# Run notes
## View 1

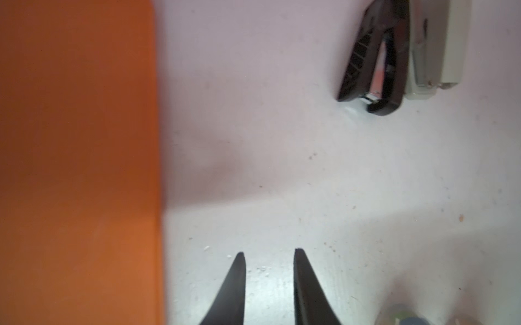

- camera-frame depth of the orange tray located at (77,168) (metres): 0.141
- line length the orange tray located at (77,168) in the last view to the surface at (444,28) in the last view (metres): 0.326
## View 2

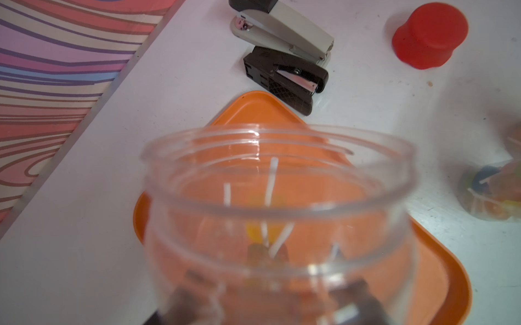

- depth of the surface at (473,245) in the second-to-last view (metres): 0.206
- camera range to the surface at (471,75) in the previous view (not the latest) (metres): 0.214
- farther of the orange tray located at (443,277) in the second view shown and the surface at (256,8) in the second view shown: surface at (256,8) in the second view shown
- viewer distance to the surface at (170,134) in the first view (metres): 0.152
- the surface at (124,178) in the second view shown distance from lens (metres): 0.246
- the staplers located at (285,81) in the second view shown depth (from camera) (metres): 0.226
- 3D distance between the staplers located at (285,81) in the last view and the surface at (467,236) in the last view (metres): 0.255
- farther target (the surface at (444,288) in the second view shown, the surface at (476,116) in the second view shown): surface at (476,116) in the second view shown
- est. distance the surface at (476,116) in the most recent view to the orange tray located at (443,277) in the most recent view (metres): 0.182
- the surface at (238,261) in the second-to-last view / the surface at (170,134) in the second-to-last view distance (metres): 0.112
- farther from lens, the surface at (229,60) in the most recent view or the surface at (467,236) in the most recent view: surface at (229,60) in the most recent view
